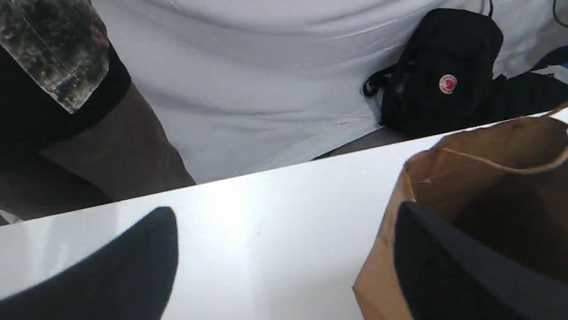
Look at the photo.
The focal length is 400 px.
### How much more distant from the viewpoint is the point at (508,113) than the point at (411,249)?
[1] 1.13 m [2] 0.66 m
[1] 1.13 m

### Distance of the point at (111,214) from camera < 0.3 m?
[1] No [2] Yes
[1] No

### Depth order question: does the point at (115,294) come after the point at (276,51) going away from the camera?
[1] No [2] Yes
[1] No

